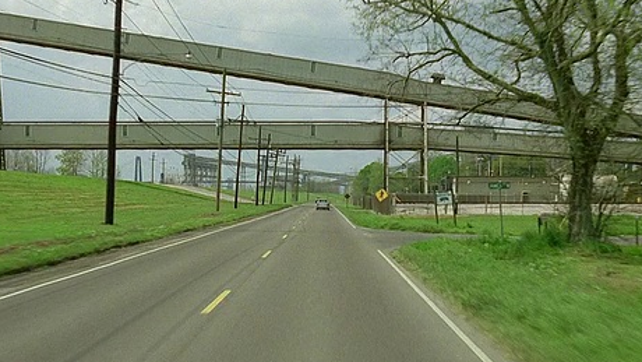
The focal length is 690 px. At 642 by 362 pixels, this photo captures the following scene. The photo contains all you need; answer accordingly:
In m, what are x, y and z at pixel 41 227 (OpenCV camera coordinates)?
(-10.97, 1.83, 28.01)

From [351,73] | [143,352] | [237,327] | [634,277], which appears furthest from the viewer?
[351,73]

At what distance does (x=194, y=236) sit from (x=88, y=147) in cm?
4710

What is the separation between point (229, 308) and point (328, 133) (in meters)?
58.9

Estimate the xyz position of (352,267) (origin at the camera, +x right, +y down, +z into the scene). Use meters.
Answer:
(0.85, 2.33, 18.58)

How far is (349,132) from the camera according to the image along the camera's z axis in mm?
68971

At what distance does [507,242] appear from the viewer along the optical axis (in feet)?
77.8

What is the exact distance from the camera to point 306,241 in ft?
96.0

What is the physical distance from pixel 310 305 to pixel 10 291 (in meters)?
5.62

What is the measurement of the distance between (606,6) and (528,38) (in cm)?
318

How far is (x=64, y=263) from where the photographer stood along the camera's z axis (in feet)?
60.3

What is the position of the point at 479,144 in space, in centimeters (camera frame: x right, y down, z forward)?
(1462, -336, 6336)

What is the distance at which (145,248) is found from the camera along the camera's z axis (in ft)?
78.1

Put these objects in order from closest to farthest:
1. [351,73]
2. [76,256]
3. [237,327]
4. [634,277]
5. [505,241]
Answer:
[237,327] < [634,277] < [76,256] < [505,241] < [351,73]

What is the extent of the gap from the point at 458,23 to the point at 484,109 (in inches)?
121

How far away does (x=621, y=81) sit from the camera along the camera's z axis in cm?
1939

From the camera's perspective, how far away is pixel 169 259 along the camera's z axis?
19.8 meters

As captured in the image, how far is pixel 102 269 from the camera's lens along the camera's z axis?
55.8 ft

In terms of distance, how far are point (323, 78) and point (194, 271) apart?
42.0 m

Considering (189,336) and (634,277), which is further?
(634,277)

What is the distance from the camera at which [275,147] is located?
7425 cm
